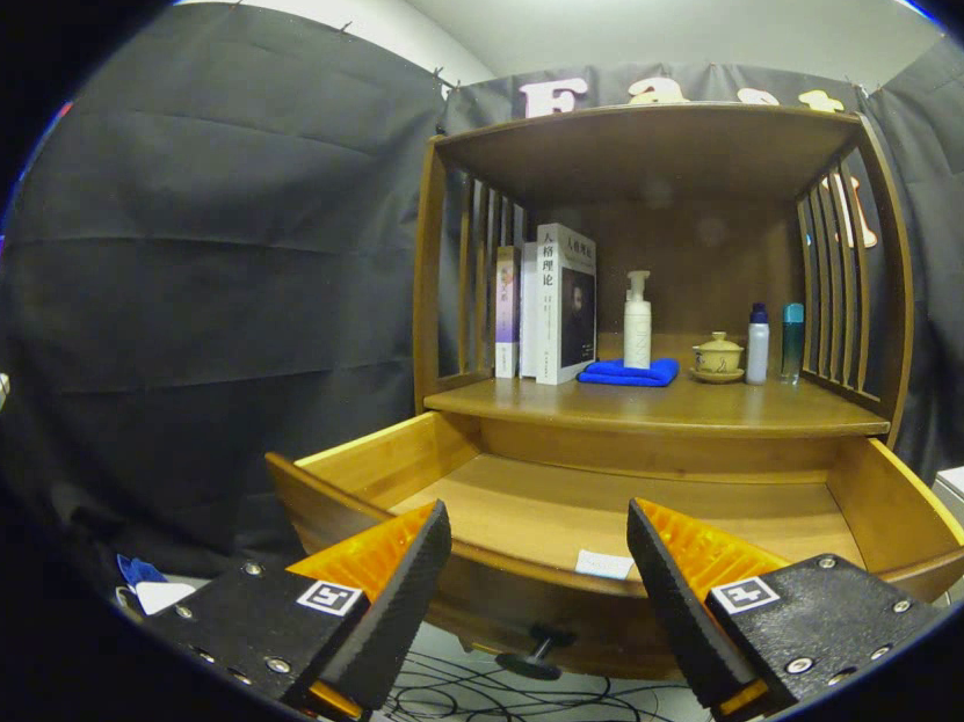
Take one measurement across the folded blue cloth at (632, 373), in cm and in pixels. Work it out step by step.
Actual size ≈ 14.4 cm
Edges: (581, 373), (676, 373)
Apparent size = 676 − 581 = 95 px
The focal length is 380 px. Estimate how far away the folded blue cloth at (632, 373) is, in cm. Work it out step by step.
Distance = focal length × actual size ÷ apparent size = 380 × 14.4 ÷ 95 = 57.6 cm
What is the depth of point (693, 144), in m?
0.390
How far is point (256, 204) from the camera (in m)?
0.696
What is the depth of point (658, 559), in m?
0.096
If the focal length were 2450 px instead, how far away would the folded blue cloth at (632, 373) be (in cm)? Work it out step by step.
Distance = focal length × actual size ÷ apparent size = 2450 × 14.4 ÷ 95 = 371.4 cm
